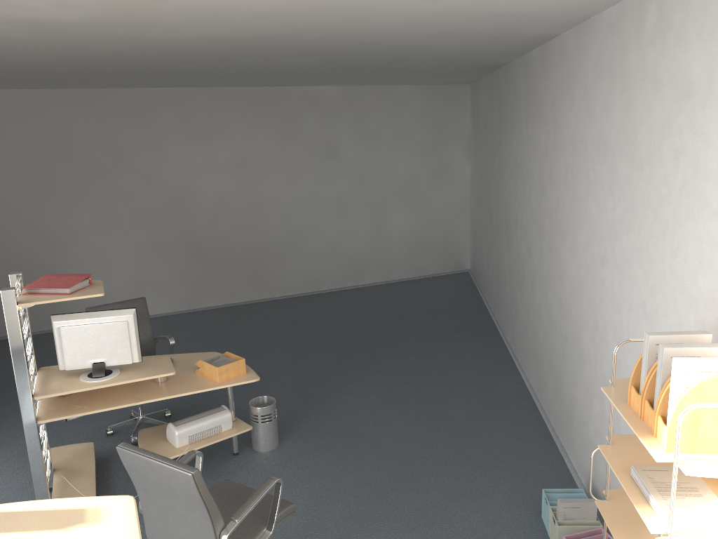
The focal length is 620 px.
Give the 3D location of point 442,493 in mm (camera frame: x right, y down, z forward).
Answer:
(559, 1495, 4149)

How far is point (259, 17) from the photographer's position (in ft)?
10.9

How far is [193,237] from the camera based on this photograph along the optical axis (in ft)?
27.8

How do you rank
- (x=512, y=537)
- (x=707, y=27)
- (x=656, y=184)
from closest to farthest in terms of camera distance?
(x=707, y=27) < (x=656, y=184) < (x=512, y=537)

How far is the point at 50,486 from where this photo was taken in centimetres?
434

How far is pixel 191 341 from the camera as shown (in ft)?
24.2

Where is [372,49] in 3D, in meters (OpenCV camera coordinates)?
(0.11, -1.72, 4.86)

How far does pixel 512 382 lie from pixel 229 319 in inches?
155

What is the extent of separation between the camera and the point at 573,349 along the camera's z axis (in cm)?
429

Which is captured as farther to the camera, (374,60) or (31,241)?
(31,241)

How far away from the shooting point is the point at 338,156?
29.8 ft

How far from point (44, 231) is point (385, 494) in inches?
227

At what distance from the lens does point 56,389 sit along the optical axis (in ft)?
12.6

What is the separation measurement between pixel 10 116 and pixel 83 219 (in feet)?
4.67

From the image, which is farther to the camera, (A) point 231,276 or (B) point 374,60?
(A) point 231,276

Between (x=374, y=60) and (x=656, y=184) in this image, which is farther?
(x=374, y=60)

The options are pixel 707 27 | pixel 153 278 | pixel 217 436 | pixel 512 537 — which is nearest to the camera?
pixel 707 27

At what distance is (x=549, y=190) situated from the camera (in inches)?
192

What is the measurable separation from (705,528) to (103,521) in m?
1.79

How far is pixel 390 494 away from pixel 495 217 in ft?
14.1

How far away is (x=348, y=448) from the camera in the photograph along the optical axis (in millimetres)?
4786

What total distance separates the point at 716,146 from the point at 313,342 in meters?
5.38

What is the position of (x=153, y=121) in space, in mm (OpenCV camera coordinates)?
(-2632, -1903, 7981)
